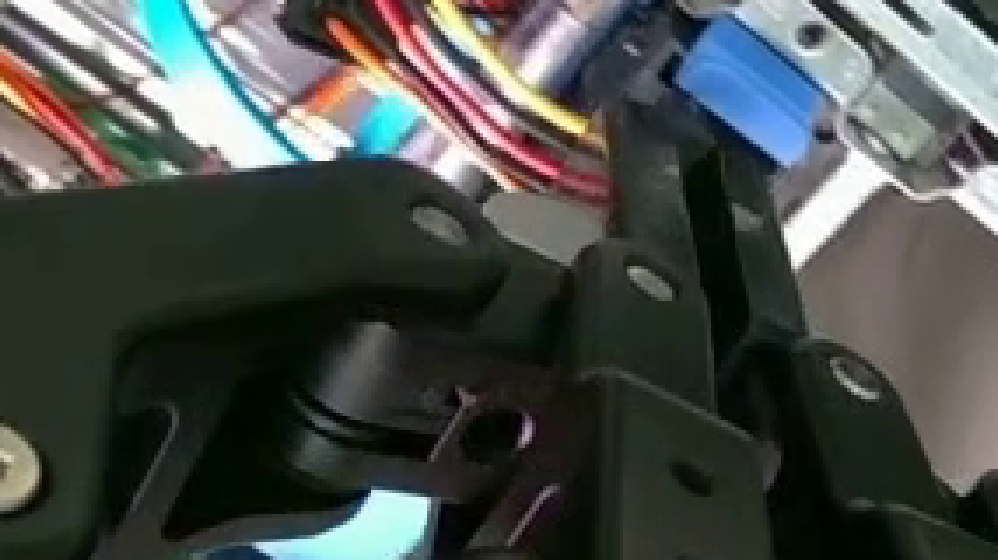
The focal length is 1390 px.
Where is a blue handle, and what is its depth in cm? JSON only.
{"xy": [747, 89], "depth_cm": 16.1}
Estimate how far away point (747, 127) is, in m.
0.16
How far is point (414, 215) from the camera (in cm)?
11.5
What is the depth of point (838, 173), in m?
0.17
